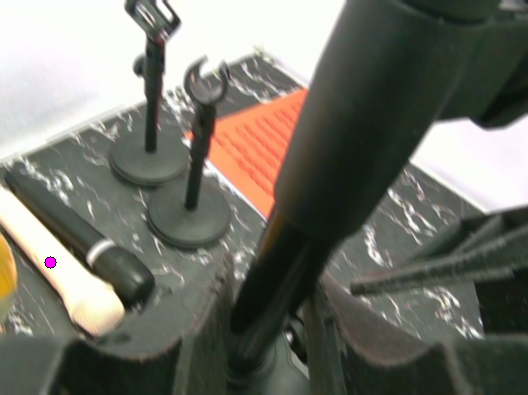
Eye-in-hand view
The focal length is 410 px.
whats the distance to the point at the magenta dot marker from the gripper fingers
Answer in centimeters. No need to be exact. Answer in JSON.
{"result_cm": 37}
